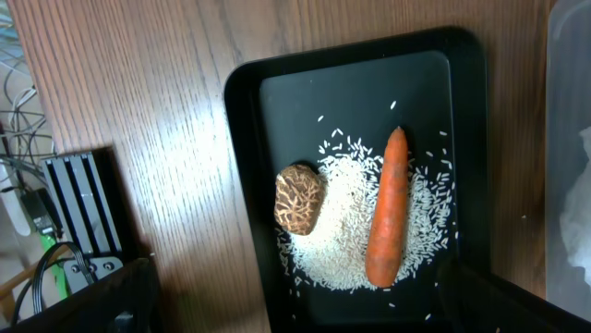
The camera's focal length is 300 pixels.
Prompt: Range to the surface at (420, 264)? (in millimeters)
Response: 278mm.

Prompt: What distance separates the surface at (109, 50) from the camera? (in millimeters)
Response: 273mm.

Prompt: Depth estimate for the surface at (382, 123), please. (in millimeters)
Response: 252mm.

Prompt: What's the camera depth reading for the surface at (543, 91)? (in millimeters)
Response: 234mm.

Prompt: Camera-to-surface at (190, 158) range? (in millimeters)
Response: 288mm.

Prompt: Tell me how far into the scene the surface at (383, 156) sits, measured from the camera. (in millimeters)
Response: 256mm.

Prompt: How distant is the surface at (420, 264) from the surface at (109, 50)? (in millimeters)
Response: 349mm.

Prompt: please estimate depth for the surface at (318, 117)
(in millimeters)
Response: 259mm.

